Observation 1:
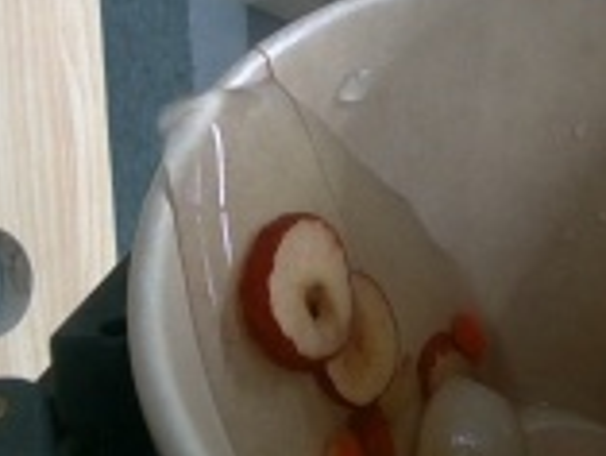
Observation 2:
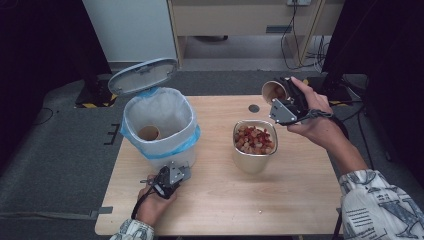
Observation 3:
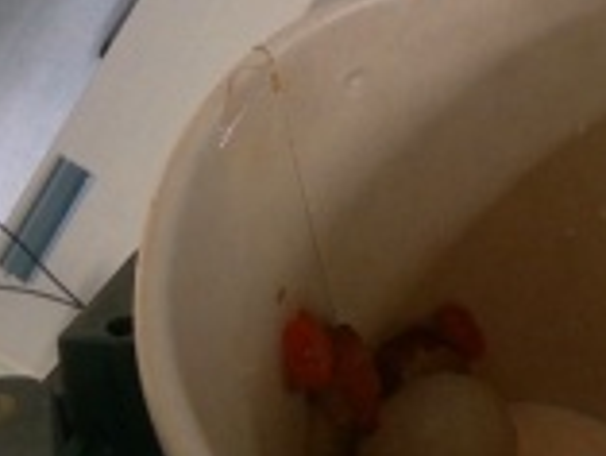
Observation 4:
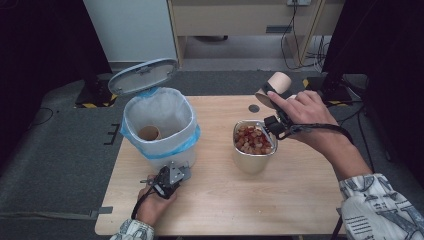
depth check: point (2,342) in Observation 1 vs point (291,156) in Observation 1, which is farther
point (2,342) in Observation 1
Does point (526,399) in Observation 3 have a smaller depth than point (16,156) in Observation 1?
yes
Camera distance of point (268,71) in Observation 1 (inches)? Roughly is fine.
around 3 inches
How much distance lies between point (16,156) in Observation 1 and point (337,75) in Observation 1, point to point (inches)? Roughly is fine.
around 14 inches
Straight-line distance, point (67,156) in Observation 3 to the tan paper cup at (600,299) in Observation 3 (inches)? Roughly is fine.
around 57 inches
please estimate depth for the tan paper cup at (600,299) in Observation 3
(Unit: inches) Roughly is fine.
around 5 inches
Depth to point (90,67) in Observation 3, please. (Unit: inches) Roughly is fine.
around 88 inches
